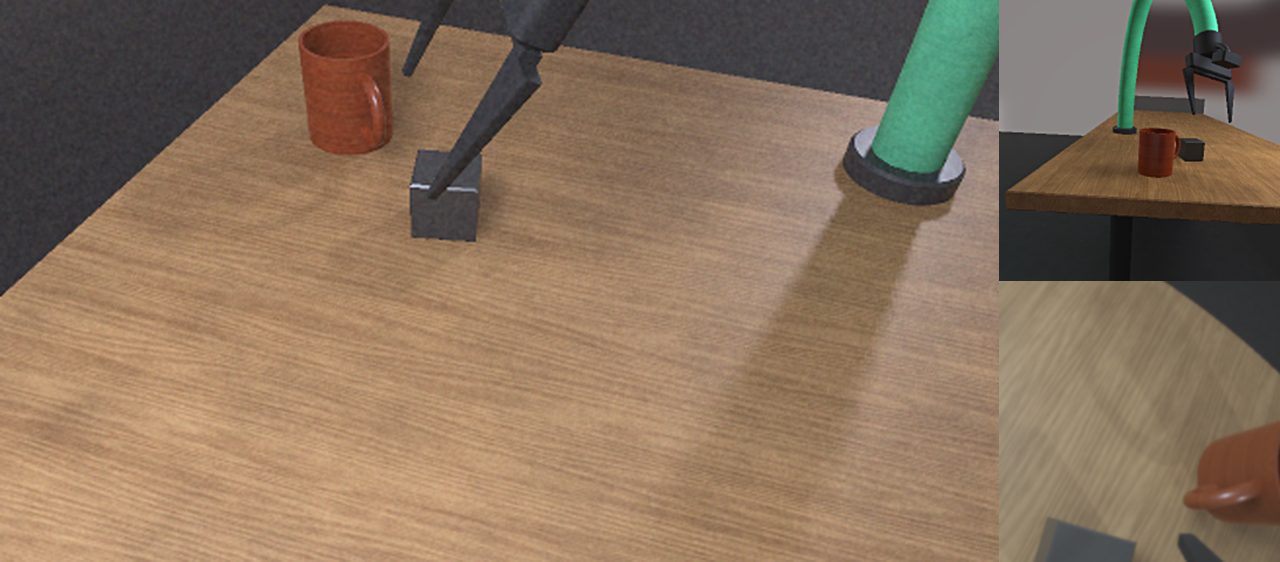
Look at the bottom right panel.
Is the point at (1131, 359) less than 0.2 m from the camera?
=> No
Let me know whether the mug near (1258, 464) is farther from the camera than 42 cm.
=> No
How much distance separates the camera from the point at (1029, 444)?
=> Approximately 20.7 cm
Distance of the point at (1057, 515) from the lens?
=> Approximately 20.3 cm
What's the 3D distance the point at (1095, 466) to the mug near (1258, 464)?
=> Approximately 10.5 cm
